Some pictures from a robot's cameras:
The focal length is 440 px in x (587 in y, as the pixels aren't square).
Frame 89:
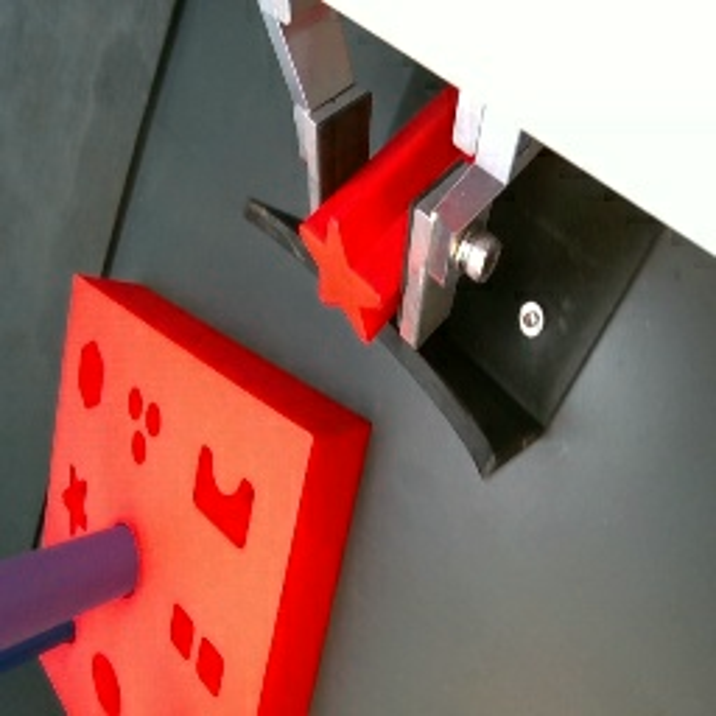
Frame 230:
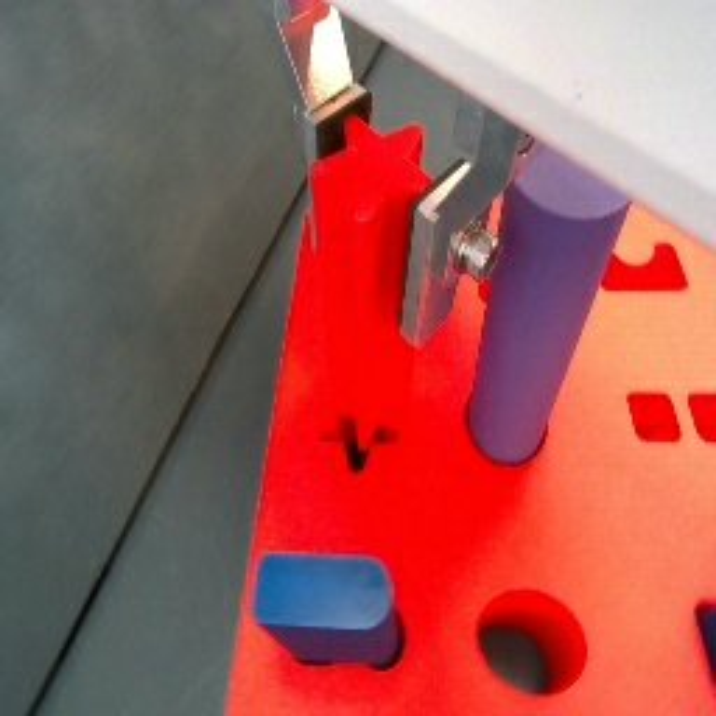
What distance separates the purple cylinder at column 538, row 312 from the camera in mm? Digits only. 129
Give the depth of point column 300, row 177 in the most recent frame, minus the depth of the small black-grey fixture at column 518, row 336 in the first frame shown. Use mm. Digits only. 172
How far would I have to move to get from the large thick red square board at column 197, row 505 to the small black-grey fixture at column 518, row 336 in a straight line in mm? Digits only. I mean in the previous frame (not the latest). 172
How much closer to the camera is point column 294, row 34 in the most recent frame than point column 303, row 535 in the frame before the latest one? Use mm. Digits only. 75
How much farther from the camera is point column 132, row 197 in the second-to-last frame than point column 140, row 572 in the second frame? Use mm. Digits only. 123
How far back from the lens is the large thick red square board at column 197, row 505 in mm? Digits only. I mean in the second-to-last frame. 232
